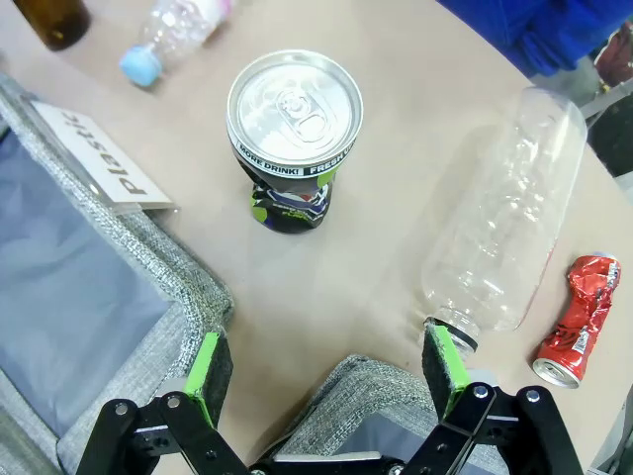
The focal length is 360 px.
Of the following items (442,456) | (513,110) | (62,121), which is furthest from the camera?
(513,110)

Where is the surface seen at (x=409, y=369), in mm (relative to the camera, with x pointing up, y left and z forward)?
(-96, -71, 259)

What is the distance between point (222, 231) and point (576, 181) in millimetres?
357

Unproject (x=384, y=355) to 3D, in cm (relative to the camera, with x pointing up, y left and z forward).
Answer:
(-8.3, -5.0, 25.7)

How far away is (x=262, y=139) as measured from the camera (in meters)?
0.13

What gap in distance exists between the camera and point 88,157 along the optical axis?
179 mm

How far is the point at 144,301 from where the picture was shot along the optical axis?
23.1 centimetres

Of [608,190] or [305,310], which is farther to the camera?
[608,190]

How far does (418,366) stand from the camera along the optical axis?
260 mm

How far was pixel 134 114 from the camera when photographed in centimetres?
24.9

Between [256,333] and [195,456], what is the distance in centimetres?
17.5

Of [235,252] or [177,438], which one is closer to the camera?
[177,438]

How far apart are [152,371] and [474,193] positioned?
286 millimetres

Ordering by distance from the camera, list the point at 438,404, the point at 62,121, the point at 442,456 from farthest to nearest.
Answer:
the point at 62,121
the point at 438,404
the point at 442,456

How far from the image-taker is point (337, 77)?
0.447 ft

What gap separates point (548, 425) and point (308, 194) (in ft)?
0.46

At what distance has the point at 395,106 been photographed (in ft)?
0.93

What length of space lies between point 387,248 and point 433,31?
0.756ft

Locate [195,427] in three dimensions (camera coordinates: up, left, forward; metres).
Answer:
(-0.047, 0.032, 0.081)

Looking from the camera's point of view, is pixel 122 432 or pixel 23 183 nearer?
pixel 122 432

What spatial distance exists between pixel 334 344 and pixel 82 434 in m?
0.21

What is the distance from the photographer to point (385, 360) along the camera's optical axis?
25.7 centimetres

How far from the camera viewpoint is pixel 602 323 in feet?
0.80
